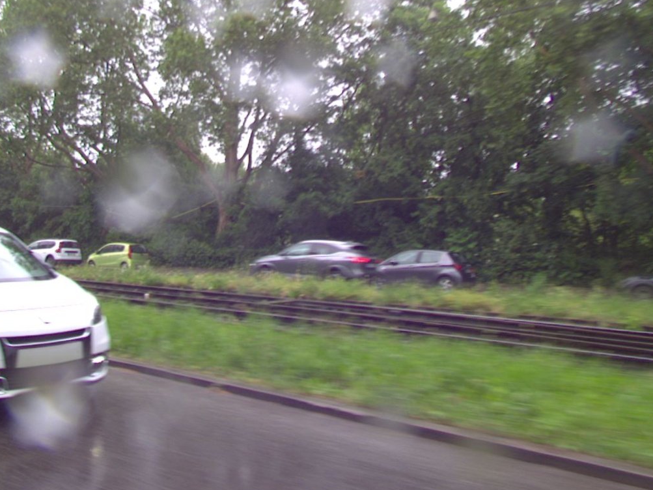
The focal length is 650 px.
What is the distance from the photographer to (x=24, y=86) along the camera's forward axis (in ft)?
112

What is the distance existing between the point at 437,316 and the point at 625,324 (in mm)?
3289

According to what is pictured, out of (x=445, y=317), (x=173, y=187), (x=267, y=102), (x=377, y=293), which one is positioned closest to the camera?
(x=445, y=317)

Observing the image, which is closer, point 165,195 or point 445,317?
point 445,317

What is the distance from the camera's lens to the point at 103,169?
45.2 m

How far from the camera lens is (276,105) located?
27.8 meters

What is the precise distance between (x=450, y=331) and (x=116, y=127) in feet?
137

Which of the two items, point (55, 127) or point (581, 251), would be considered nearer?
point (581, 251)

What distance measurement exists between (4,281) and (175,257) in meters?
31.3

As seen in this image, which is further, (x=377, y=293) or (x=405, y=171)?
(x=405, y=171)

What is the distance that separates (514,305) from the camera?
13.9 m

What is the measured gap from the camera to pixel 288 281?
17.6m

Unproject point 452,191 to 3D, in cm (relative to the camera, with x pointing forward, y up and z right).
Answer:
(2786, 218, 518)

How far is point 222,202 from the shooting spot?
3656 cm

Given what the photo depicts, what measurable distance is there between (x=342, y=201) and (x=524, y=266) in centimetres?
808

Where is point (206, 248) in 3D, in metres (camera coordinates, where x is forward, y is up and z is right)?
(36.33, -0.21, -6.82)

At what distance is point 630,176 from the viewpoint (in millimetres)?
25630

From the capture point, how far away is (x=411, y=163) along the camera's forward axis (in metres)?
30.1

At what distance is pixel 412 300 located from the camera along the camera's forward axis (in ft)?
49.5

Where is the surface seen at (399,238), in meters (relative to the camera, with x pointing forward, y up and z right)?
(30.38, 0.33, 3.27)

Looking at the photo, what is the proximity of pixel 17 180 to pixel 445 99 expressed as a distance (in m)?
32.9

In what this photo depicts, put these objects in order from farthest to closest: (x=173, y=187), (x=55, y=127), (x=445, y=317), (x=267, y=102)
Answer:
(x=173, y=187)
(x=55, y=127)
(x=267, y=102)
(x=445, y=317)

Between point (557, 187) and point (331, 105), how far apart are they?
46.1ft
